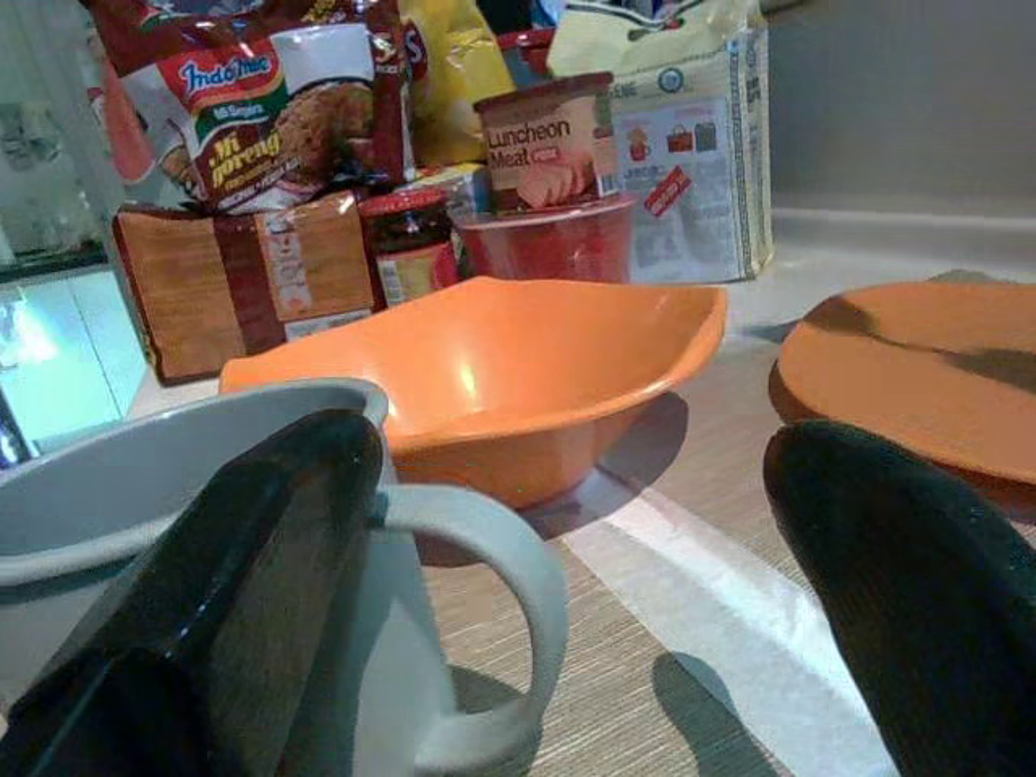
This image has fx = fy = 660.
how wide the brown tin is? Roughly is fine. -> 86 millimeters.
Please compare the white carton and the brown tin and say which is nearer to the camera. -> The brown tin.
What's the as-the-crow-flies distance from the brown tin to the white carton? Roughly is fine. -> 129 millimeters.
